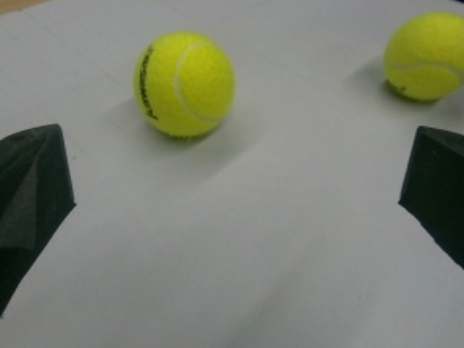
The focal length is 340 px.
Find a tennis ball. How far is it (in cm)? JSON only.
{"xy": [433, 49], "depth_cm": 24.3}
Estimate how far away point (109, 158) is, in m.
0.225
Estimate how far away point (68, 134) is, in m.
0.237
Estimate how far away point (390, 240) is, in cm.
19.8
